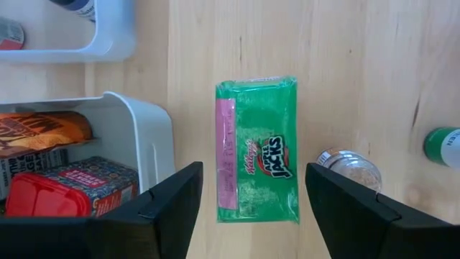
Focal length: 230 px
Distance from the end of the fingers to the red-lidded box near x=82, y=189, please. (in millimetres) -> 150mm
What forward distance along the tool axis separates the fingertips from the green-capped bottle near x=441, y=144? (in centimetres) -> 8.2cm
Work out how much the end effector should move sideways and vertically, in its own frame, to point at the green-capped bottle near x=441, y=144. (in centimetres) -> 16.5cm to the right, then 2.1cm down
